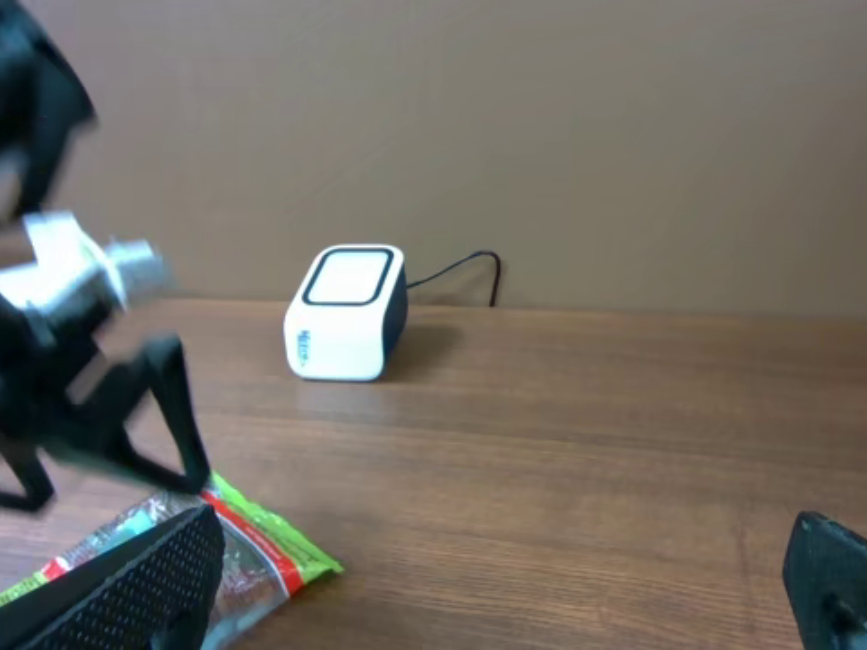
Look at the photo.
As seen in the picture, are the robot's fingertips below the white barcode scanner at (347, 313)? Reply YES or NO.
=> YES.
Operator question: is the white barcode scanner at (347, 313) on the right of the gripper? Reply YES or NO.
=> NO.
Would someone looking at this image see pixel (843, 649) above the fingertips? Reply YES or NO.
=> NO.
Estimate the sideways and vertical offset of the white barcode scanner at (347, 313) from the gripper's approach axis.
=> 135 millimeters left, then 128 millimeters down.
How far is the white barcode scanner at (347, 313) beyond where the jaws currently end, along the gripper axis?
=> 383 millimeters.
